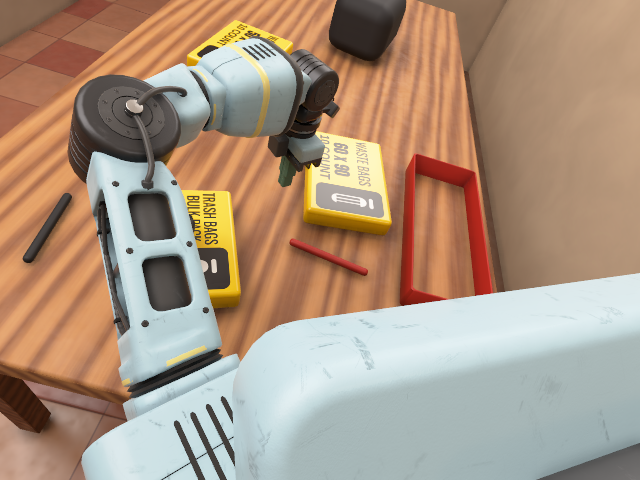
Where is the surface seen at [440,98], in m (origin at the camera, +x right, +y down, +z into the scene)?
(0.435, -0.511, 1.462)

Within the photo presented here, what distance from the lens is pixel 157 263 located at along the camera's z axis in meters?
0.366

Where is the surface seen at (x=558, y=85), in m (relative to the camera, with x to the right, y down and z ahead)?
(1.139, -0.738, 1.932)

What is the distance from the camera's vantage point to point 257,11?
156.3cm

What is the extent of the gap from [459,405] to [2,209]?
0.920 meters

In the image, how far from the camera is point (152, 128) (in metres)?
0.392

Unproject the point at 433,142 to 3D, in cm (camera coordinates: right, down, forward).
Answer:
(35.4, -30.4, 126.3)

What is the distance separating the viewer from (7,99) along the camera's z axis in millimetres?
2020

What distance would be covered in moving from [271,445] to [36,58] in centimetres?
290.9

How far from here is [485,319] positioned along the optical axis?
0.113m

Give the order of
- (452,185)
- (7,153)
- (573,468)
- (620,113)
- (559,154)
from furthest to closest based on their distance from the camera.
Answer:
1. (559,154)
2. (620,113)
3. (452,185)
4. (7,153)
5. (573,468)

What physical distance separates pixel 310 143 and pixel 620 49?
158.9 centimetres

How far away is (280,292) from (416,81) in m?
1.086

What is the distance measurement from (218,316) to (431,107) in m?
1.067

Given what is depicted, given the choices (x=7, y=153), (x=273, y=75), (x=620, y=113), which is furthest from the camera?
(x=620, y=113)

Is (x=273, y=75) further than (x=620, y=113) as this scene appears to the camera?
No

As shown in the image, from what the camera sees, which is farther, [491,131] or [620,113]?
[491,131]

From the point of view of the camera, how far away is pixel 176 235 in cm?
37.9

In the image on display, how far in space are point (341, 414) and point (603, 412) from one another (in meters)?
0.085

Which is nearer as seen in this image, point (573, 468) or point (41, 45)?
point (573, 468)

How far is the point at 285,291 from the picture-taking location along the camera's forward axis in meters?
0.792

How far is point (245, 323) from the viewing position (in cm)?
73.0

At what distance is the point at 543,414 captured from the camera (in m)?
0.108
